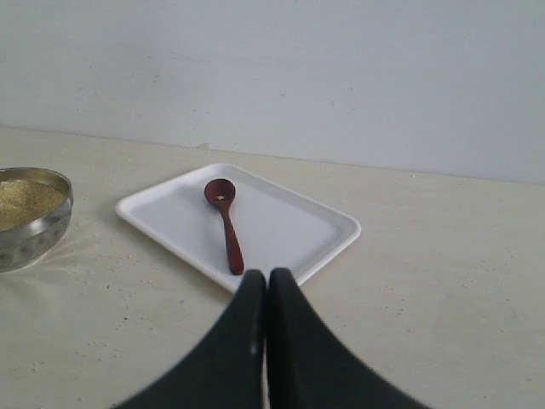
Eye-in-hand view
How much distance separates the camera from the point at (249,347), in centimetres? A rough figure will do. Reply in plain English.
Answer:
The camera is 8 cm from the point at (249,347).
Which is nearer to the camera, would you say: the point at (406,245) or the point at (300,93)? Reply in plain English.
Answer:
The closer one is the point at (406,245).
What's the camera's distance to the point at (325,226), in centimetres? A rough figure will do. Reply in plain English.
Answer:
Approximately 52 cm.
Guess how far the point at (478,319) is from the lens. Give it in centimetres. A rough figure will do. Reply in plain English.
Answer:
39 cm.
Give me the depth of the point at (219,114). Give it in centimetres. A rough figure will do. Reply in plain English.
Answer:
Approximately 68 cm.
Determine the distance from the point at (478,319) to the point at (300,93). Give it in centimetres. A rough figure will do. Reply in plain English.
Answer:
Just about 39 cm.
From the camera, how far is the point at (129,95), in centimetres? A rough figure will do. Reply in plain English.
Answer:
It's roughly 69 cm from the lens.
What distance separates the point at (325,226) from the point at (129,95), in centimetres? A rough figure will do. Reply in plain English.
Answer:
Approximately 40 cm.
